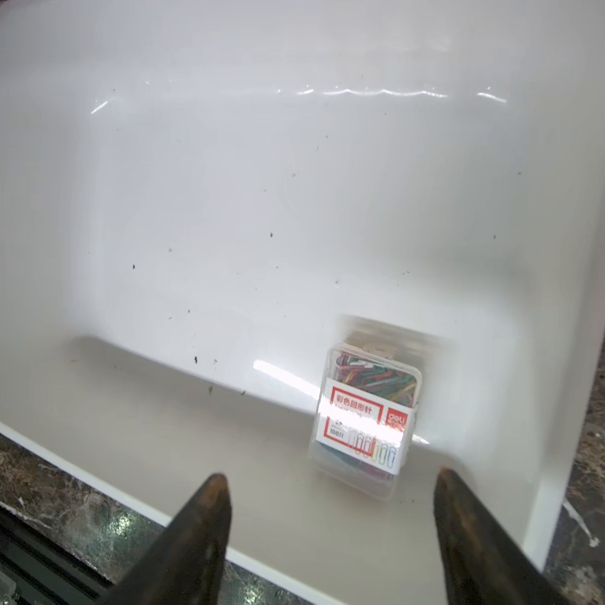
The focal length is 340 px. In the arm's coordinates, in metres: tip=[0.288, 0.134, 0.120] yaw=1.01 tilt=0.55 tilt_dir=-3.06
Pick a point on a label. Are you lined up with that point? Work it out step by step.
Label: pixel (360, 427)
Going straight down, the gripper lands at: (389, 403)
Gap right in the picture ≈ -0.015 m
Gap up in the picture ≈ -0.013 m
Picture right, in the arm's axes = (cos(yaw), sin(yaw)) = (cos(1.01), sin(1.01)) = (0.532, 0.847)
Picture up, in the arm's axes = (-sin(yaw), cos(yaw)) = (-0.847, 0.532)
Move = gap right × picture right + gap up × picture up = -0.015 × (0.532, 0.847) + (-0.013) × (-0.847, 0.532) = (0.003, -0.020) m
Goal = tip + move = (0.288, 0.134) + (0.003, -0.020) = (0.291, 0.114) m
Distance to move = √(0.003² + (-0.020)²) = 0.02022 m
Lined up (within 0.02 m)? 0.02022 ≥ 0.02, so no
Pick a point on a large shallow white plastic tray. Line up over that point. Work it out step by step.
Large shallow white plastic tray: pixel (243, 175)
Going straight down, the gripper lands at: (389, 403)
Gap right in the picture ≈ -0.100 m
Gap up in the picture ≈ 0.123 m
Picture right, in the arm's axes = (cos(yaw), sin(yaw)) = (cos(1.01), sin(1.01)) = (0.532, 0.847)
Picture up, in the arm's axes = (-sin(yaw), cos(yaw)) = (-0.847, 0.532)
Move = gap right × picture right + gap up × picture up = -0.100 × (0.532, 0.847) + 0.123 × (-0.847, 0.532) = (-0.157, -0.019) m
Goal = tip + move = (0.288, 0.134) + (-0.157, -0.019) = (0.131, 0.115) m
Distance to move = √((-0.157)² + (-0.019)²) = 0.158 m
Already lined up (within 0.02 m)? 0.158 ≥ 0.02, so no
